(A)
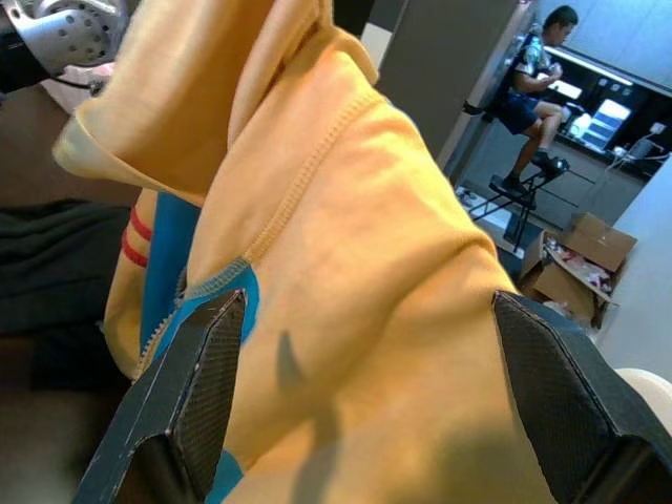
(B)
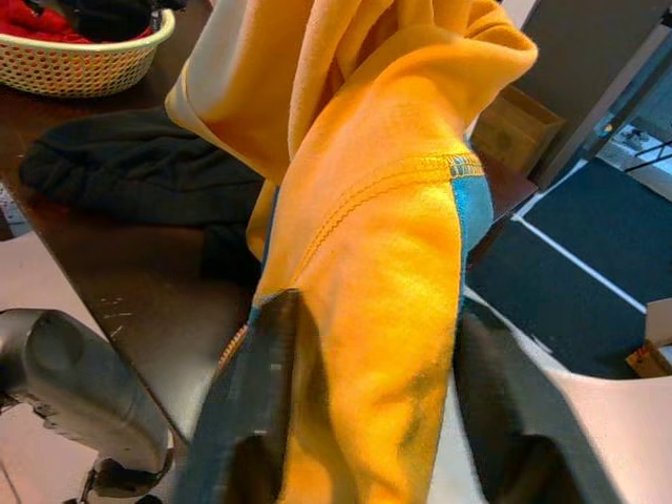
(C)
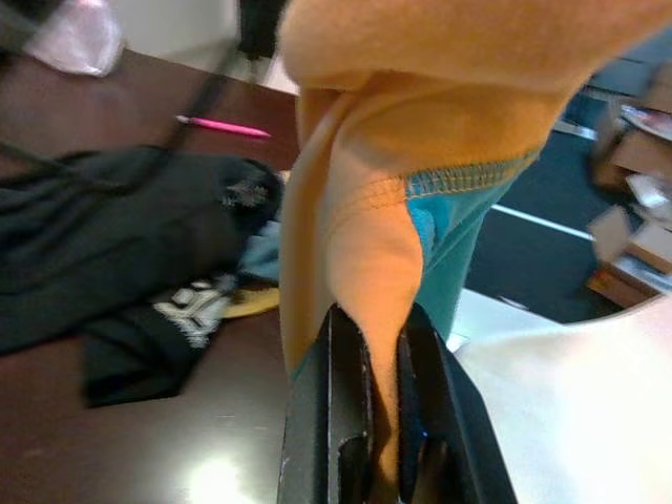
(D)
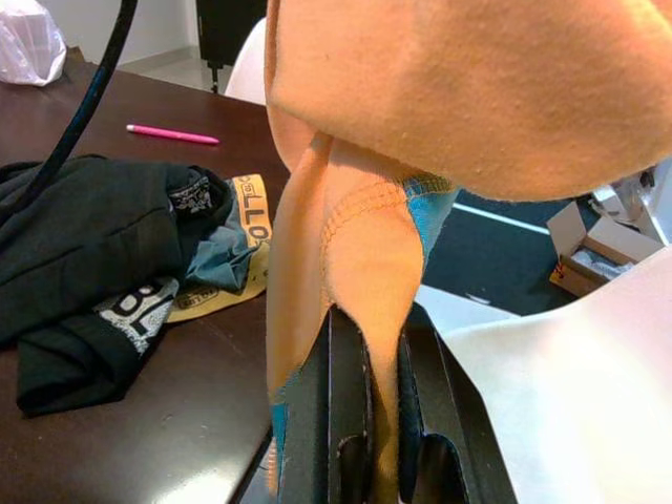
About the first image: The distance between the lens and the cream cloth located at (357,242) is 145 millimeters.
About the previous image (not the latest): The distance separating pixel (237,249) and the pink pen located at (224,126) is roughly 322 millimeters.
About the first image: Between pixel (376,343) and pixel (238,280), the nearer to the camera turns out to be pixel (376,343).
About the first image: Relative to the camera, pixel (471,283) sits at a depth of 126 millimeters.
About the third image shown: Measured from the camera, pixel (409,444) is 67 millimeters away.
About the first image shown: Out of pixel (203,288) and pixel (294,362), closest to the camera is pixel (294,362).
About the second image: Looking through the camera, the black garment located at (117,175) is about 457 millimeters away.
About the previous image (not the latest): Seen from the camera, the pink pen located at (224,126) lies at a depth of 624 millimeters.
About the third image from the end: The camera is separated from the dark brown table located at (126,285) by 399 millimeters.
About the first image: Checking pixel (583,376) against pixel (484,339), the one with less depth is pixel (583,376).
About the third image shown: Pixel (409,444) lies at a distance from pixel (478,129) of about 70 millimeters.
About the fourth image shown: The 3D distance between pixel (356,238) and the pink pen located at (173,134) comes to 607 millimeters.
